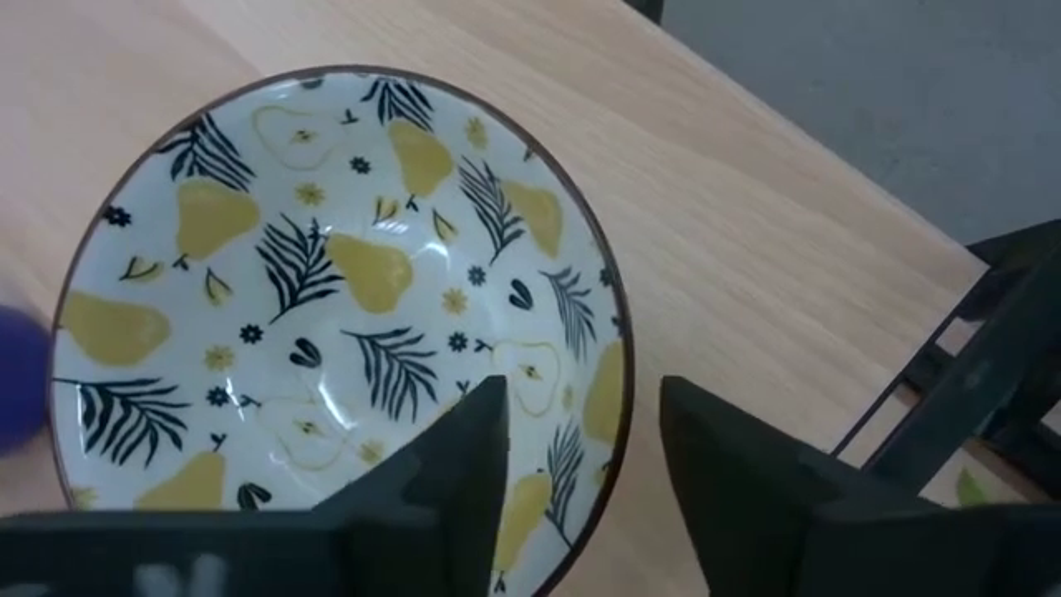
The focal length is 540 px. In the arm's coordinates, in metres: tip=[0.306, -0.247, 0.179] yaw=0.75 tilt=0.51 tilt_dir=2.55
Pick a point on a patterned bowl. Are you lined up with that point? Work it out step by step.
Patterned bowl: pixel (343, 256)
Going straight down, the gripper lands at: (584, 391)
Error right in the picture: about -0.065 m
Error up in the picture: about 0.034 m
Picture right, in the arm's axes = (cos(yaw), sin(yaw)) = (cos(0.75), sin(0.75)) = (0.732, 0.682)
Picture up, in the arm's axes = (-sin(yaw), cos(yaw)) = (-0.682, 0.732)
Move = error right * picture right + error up * picture up = -0.065 * (0.732, 0.682) + 0.034 * (-0.682, 0.732) = (-0.071, -0.019) m
Goal = tip + move = (0.306, -0.247) + (-0.071, -0.019) = (0.235, -0.266) m
Length of the move = sqrt((-0.071)^2 + (-0.019)^2) = 0.073 m
Lined up (within 0.02 m)? 0.073 >= 0.02, so no
